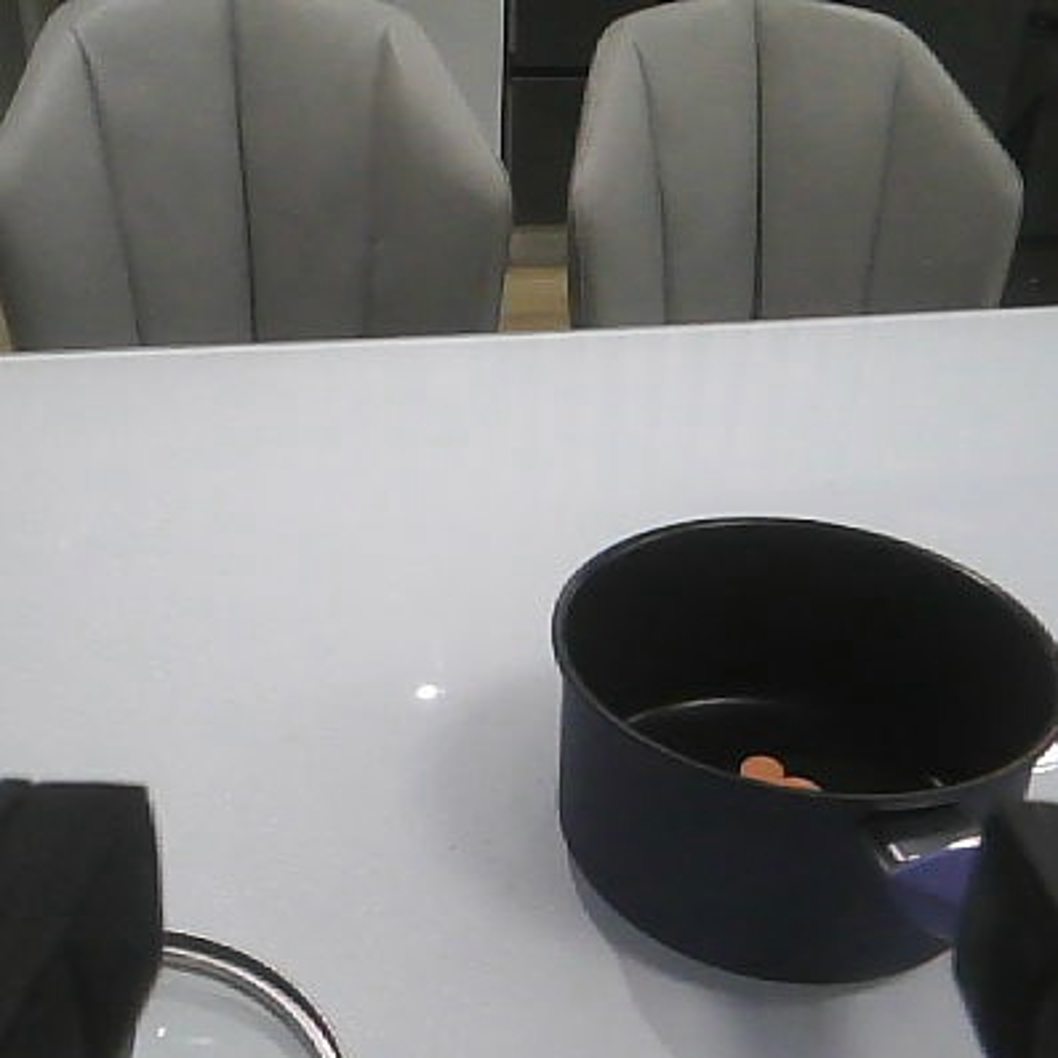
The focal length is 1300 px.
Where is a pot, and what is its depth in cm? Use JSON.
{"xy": [840, 654], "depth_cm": 51.2}
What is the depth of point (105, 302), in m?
1.213
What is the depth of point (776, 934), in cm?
40.4
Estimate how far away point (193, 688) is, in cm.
54.8
